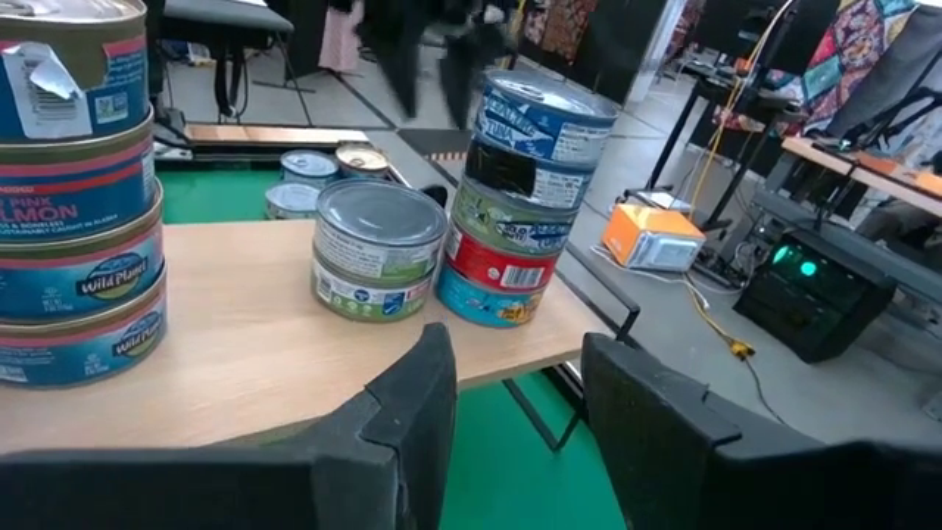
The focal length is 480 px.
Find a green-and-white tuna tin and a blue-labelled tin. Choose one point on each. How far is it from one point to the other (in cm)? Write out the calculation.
Green-and-white tuna tin: pixel (384, 221), depth ≈ 30.1 cm
Blue-labelled tin: pixel (492, 308), depth ≈ 33.3 cm
Gap across the image ≈ 8.9 cm
Depth gap = 33.3 − 30.1 = 3.2 cm
Straight-line distance = √(gap across the image² + depth gap²) = √(8.9² + 3.2²) = 9.5 cm
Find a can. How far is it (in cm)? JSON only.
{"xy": [74, 44], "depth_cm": 15.7}
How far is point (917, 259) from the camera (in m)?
2.450
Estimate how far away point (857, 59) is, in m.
3.591
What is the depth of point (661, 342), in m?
2.308
